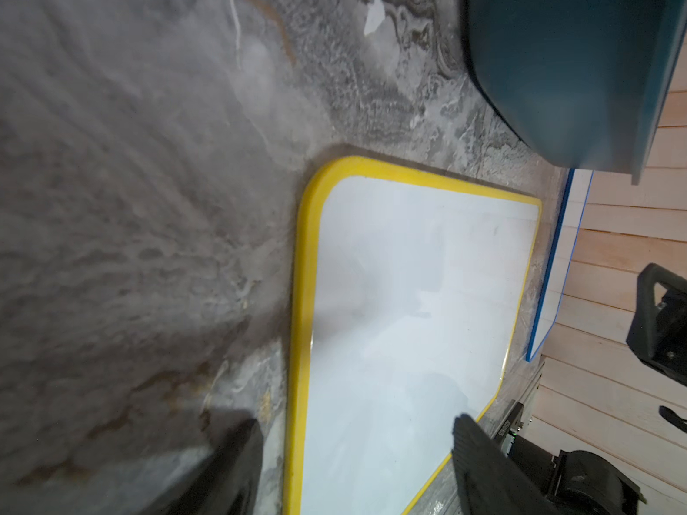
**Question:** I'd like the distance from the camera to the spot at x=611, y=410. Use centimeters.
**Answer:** about 58.4 cm

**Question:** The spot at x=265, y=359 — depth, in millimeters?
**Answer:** about 93 mm

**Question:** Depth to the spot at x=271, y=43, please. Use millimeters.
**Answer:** about 75 mm

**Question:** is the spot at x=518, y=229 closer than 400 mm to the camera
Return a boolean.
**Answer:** true

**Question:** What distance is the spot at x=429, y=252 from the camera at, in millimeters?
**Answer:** about 149 mm

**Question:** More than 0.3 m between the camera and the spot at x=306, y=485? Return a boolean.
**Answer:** false

